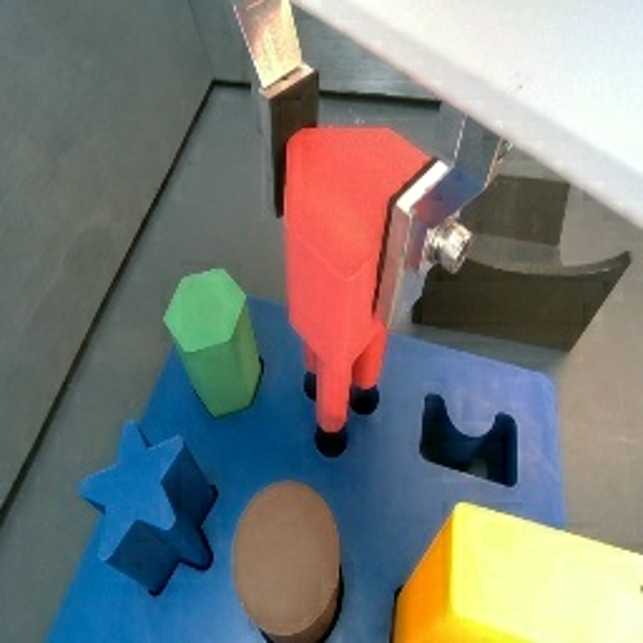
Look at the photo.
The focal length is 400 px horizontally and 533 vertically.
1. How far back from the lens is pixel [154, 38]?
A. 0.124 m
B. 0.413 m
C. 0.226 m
B.
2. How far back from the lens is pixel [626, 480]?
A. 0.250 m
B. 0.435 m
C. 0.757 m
A.
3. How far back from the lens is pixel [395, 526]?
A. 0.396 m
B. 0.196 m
B.
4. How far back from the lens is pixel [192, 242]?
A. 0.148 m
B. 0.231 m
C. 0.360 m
C.
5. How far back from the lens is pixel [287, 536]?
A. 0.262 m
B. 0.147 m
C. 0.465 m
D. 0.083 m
B.
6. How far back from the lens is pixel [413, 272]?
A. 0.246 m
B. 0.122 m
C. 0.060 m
B.
